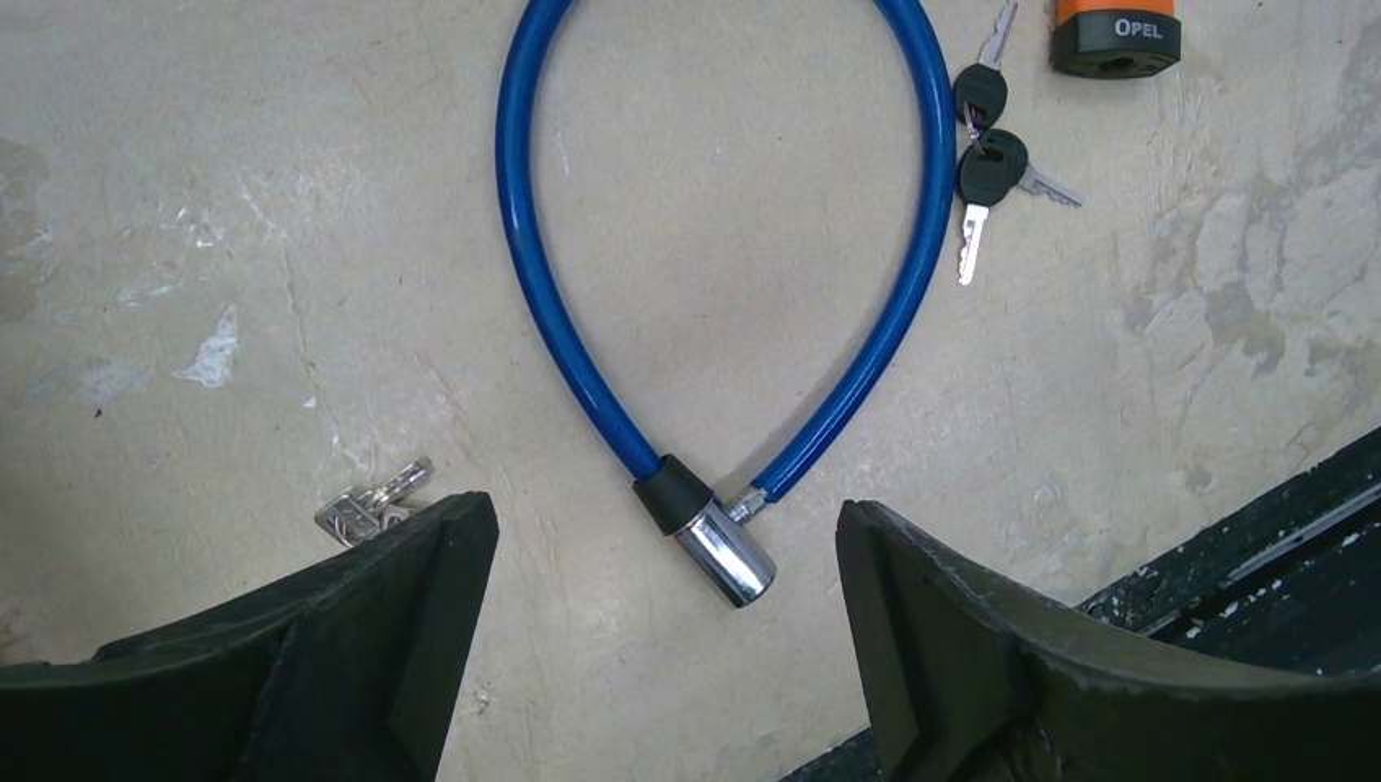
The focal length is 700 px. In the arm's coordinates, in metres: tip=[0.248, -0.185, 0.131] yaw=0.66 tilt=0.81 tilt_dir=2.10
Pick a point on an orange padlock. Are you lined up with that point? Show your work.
Orange padlock: pixel (1114, 41)
Spot straight below the gripper: (636, 453)
Offset right in the picture ~ 0.178 m
Offset up in the picture ~ 0.154 m
Picture right, in the arm's axes = (cos(yaw), sin(yaw)) = (cos(0.66), sin(0.66)) = (0.790, 0.613)
Picture up, in the arm's axes = (-sin(yaw), cos(yaw)) = (-0.613, 0.790)
Move = offset right * picture right + offset up * picture up = 0.178 * (0.790, 0.613) + 0.154 * (-0.613, 0.790) = (0.046, 0.231) m
New position = tip + move = (0.248, -0.185) + (0.046, 0.231) = (0.294, 0.046) m
Distance to move = sqrt(0.046**2 + 0.231**2) = 0.236 m
Lined up (within 0.02 m)? 0.236 >= 0.02, so no
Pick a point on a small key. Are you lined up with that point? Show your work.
Small key: pixel (981, 85)
Spot straight below the gripper: (636, 453)
Offset right in the picture ~ 0.135 m
Offset up in the picture ~ 0.142 m
Picture right, in the arm's axes = (cos(yaw), sin(yaw)) = (cos(0.66), sin(0.66)) = (0.790, 0.613)
Picture up, in the arm's axes = (-sin(yaw), cos(yaw)) = (-0.613, 0.790)
Move = offset right * picture right + offset up * picture up = 0.135 * (0.790, 0.613) + 0.142 * (-0.613, 0.790) = (0.020, 0.195) m
New position = tip + move = (0.248, -0.185) + (0.020, 0.195) = (0.268, 0.010) m
Distance to move = sqrt(0.020**2 + 0.195**2) = 0.196 m
Lined up (within 0.02 m)? 0.196 >= 0.02, so no
